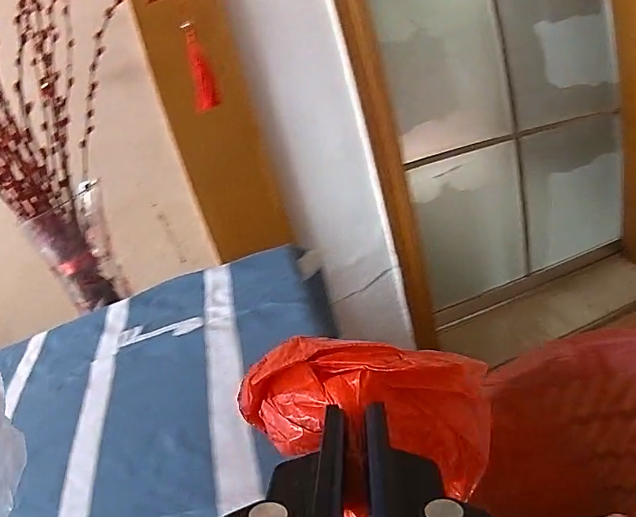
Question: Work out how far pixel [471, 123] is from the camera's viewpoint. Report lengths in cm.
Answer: About 130.4 cm

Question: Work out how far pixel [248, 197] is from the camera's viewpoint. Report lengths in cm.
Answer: About 94.2 cm

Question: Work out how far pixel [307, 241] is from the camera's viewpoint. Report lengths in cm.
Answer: About 103.1 cm

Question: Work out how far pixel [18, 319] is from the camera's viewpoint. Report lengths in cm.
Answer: About 95.0 cm

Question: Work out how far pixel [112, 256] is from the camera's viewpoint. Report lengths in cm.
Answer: About 64.9 cm

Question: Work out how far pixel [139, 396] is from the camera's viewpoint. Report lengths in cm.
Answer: About 39.1 cm

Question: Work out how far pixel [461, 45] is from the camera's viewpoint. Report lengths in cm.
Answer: About 120.5 cm

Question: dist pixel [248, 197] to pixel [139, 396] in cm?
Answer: About 60.1 cm

